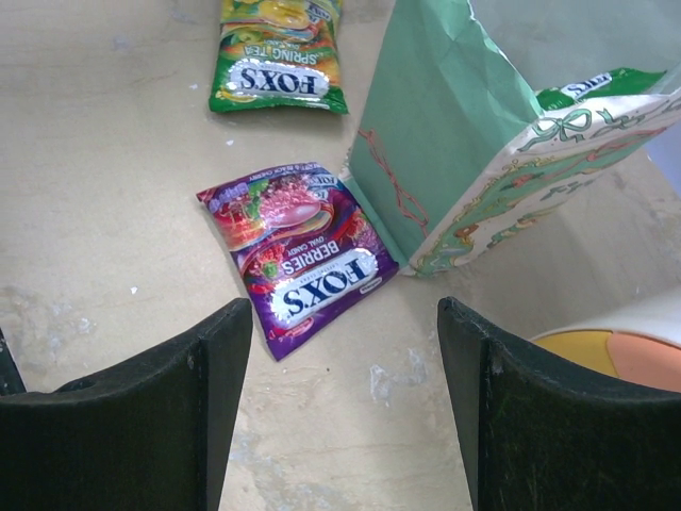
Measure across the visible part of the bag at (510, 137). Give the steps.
Physical size ≈ 19.4 cm
Endpoints: (358, 137), (653, 137)
Size in the image = 653 - 358 = 295 px
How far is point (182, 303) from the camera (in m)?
0.355
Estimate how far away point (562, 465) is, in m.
0.066
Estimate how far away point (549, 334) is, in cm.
27.9
